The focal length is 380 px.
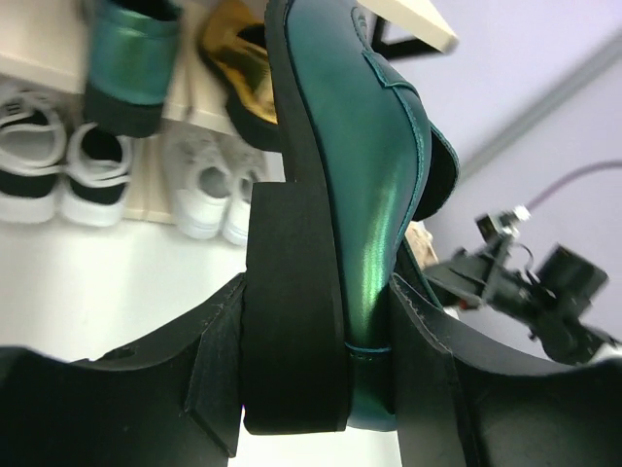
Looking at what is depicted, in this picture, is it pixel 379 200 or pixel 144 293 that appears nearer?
pixel 379 200

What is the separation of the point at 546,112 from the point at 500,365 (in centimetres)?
96.7

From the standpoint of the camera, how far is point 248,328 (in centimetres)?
11.8

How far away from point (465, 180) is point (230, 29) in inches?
29.48

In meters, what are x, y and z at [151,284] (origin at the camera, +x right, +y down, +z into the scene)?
(-0.233, 0.071, 0.533)

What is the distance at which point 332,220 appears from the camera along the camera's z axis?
13.7cm

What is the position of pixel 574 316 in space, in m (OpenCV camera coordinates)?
(0.333, 0.106, 0.483)

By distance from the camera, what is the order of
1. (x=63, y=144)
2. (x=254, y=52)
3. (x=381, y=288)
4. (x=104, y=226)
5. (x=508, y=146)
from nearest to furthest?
(x=381, y=288)
(x=254, y=52)
(x=63, y=144)
(x=104, y=226)
(x=508, y=146)

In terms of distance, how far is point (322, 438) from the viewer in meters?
0.543

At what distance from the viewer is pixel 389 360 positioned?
118 mm

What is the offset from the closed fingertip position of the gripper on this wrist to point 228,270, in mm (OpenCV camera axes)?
(-142, 40, 466)

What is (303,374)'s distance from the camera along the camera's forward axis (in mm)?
113

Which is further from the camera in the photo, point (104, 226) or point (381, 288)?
point (104, 226)

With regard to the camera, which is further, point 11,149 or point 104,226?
point 104,226

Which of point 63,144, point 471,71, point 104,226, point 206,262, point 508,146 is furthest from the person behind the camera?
point 508,146

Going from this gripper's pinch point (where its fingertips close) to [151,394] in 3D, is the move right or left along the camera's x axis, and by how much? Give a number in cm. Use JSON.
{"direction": "left", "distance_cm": 2.7}

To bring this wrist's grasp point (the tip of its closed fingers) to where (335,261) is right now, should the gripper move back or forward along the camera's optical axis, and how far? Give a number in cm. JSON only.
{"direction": "back", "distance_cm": 2.1}

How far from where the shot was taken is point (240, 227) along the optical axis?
0.584m

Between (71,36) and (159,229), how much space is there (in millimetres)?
281

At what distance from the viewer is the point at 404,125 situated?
152 mm

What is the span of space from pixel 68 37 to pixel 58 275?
0.279 metres

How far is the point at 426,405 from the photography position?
0.087 metres

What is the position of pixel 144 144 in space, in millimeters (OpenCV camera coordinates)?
(-275, -143, 605)

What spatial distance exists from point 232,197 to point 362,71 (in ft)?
1.403

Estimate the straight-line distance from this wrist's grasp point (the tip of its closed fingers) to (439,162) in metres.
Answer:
0.083

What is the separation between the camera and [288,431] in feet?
0.379

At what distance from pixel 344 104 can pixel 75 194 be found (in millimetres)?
429
